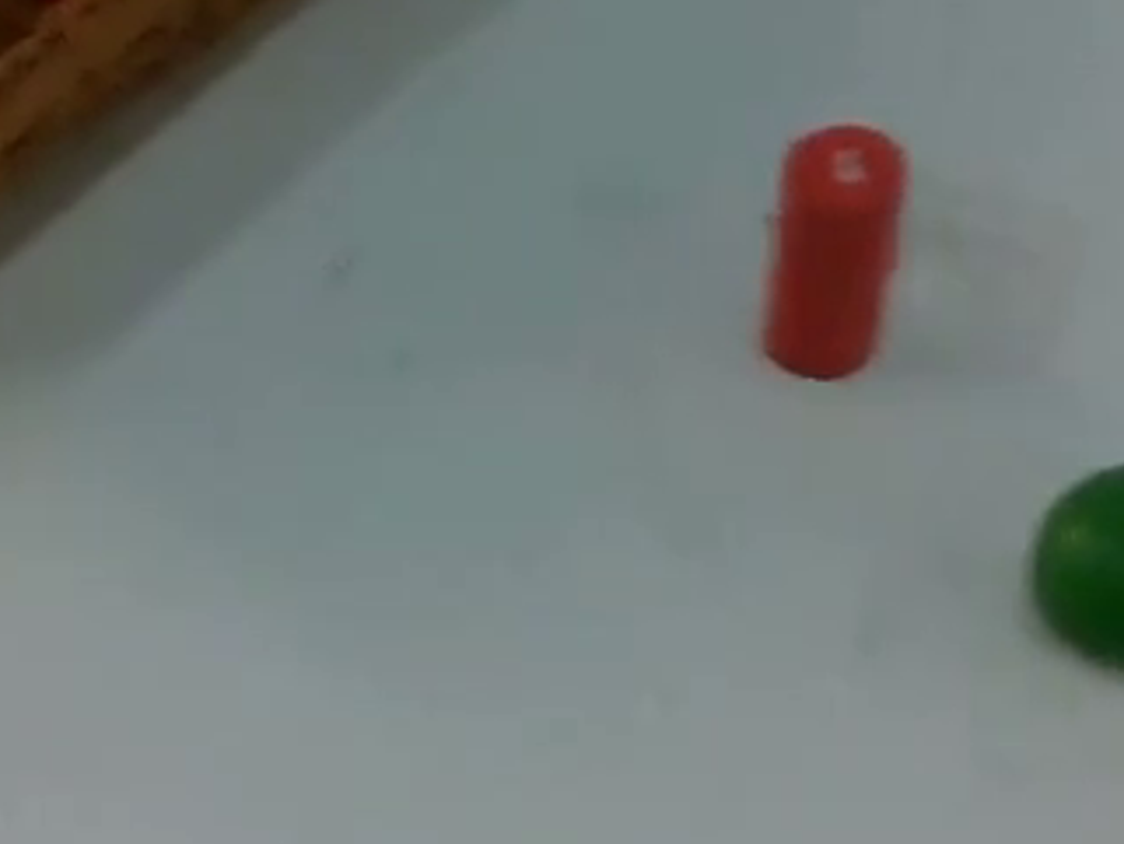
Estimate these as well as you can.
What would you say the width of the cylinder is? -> Roughly 27 mm.
